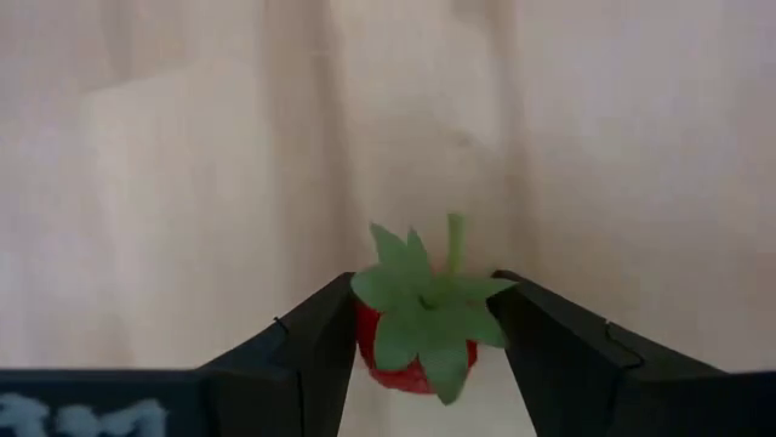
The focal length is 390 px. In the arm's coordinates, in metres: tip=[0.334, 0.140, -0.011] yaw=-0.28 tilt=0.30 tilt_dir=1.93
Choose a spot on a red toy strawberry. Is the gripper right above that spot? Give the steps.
Red toy strawberry: at (427, 321)
Where the gripper would land: (427, 287)
Error right in the image ≈ 0.001 m
Error up in the image ≈ -0.006 m
Image right, in the arm's axes = (cos(yaw), sin(yaw)) = (cos(-0.28), sin(-0.28)) = (0.961, -0.276)
Image up, in the arm's axes = (-sin(yaw), cos(yaw)) = (0.276, 0.961)
Move = error right × image right + error up × image up = 0.001 × (0.961, -0.276) + (-0.006) × (0.276, 0.961) = (-0.001, -0.006) m
New position = tip + move = (0.334, 0.140) + (-0.001, -0.006) = (0.333, 0.134) m
Distance to move = √((-0.001)² + (-0.006)²) = 0.006 m
Lined up (within 0.02 m)? 0.006 < 0.02, so yes
